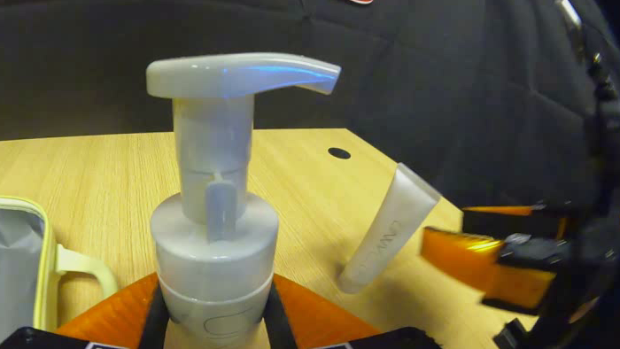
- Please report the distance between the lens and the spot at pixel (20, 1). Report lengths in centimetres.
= 18.3
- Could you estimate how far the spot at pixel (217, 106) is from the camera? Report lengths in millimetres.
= 74
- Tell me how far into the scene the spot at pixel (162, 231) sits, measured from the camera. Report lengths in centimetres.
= 8.8
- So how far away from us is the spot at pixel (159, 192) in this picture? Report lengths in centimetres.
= 37.9
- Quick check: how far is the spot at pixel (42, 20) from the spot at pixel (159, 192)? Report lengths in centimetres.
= 40.1
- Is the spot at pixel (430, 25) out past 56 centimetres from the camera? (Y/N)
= Y
